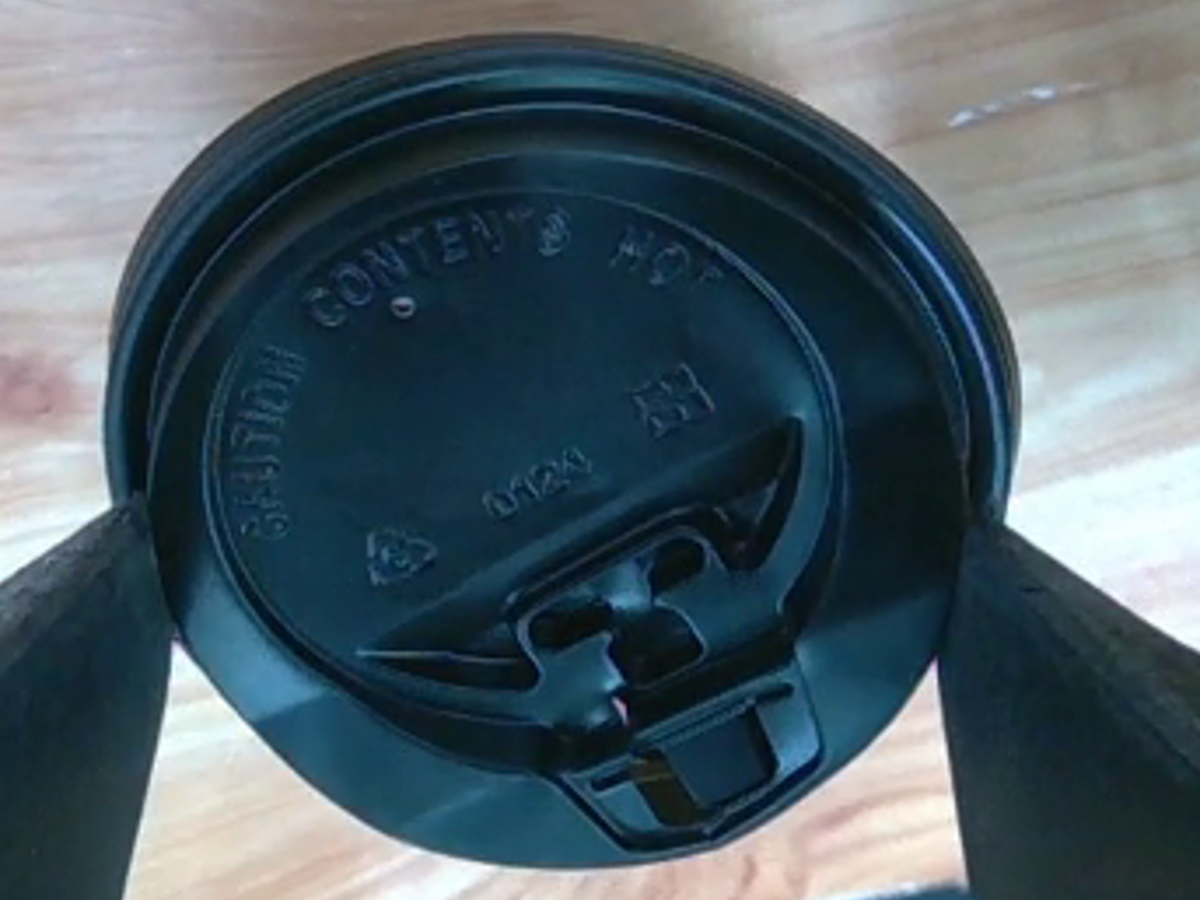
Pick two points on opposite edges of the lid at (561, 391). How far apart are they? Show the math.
Actual size ≈ 8.3 cm
Opposite edges: (371, 821), (705, 69)
Apparent size = √((705 - 371)² + (821 - 69)²) = 823 px
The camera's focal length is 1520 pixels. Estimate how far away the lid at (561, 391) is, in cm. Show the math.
Depth = focal length × actual size / apparent size = 1520 × 8.3 / 823 = 15.3 cm
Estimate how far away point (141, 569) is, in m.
0.130
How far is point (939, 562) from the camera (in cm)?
14.8
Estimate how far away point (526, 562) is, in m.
0.146
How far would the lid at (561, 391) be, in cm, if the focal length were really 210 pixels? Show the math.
Depth = focal length × actual size / apparent size = 210 × 8.3 / 823 = 2.1 cm
